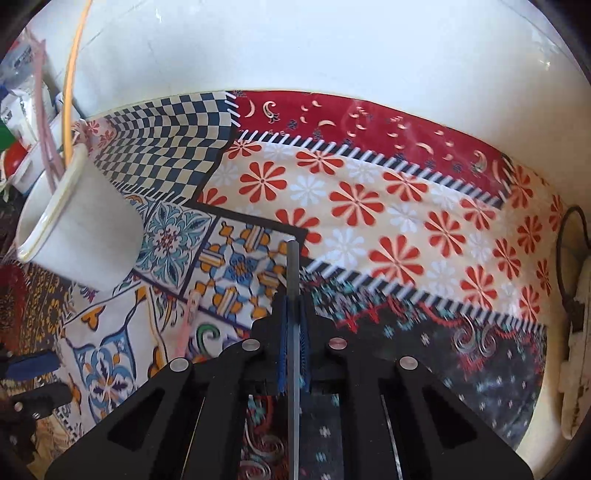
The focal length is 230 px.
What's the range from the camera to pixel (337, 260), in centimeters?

14.1 centimeters

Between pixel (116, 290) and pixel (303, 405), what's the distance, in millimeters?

164 millimeters

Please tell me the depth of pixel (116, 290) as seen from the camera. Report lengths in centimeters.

14.6 centimeters

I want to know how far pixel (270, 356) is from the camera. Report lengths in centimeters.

7.3 centimeters

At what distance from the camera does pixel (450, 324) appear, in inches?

4.5 inches

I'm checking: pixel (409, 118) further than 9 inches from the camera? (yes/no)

no

